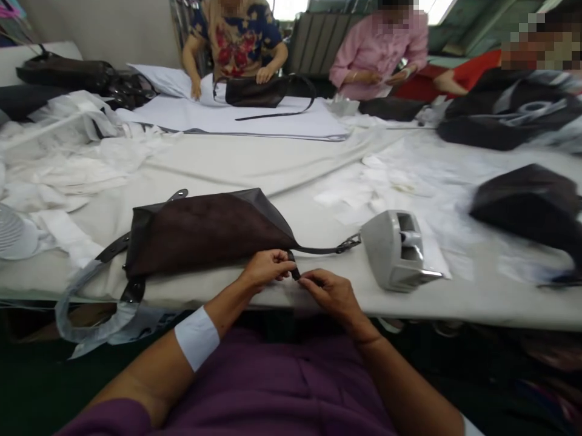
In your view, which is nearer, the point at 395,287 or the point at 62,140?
the point at 395,287

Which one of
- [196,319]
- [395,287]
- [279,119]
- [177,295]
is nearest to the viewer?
[196,319]

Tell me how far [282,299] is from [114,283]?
0.347 m

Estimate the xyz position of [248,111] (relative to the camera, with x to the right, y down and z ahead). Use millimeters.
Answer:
(-246, -813, 1077)

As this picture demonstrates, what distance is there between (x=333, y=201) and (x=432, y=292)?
360 millimetres

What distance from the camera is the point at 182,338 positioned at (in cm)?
22.5

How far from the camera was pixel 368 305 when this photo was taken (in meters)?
0.421

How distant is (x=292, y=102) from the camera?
128.4 centimetres

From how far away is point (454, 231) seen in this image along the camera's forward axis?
0.639 meters

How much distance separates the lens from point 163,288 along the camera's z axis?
0.335m

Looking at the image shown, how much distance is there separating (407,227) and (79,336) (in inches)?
29.25

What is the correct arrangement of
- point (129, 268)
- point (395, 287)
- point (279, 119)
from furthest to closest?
point (279, 119)
point (395, 287)
point (129, 268)

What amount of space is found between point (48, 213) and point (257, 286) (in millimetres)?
601

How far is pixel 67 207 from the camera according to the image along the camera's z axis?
0.391 meters

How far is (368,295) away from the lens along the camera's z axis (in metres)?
0.448

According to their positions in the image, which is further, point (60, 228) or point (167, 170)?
point (167, 170)

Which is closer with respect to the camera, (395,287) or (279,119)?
(395,287)

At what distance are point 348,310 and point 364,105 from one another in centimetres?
138.1

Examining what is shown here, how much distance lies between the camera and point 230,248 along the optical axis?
35.7 centimetres

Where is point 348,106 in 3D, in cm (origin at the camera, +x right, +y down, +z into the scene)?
(30.3, -82.9, 119.1)

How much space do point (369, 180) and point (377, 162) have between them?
0.569ft

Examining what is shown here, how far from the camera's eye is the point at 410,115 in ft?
4.268

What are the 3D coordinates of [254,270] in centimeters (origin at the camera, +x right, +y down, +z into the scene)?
(-6.4, 12.0, 31.6)
